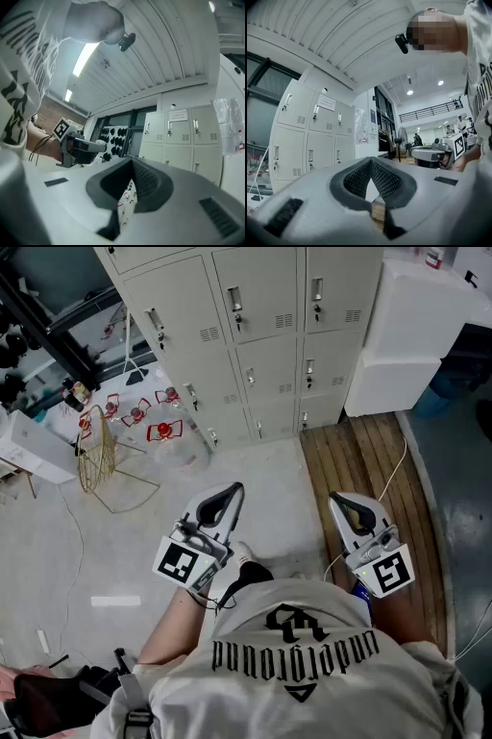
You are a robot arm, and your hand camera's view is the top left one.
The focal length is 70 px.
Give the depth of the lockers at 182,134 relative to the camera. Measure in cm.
I'd estimate 60.5 centimetres.
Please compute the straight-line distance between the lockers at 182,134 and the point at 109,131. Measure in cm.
Straight line: 261.3 centimetres.
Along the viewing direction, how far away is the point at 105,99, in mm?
2922 millimetres from the camera.
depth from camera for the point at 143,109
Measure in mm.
2237 millimetres or so.
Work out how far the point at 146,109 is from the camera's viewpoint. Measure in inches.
Approximately 85.3 inches.
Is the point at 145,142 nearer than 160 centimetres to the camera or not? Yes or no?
Yes
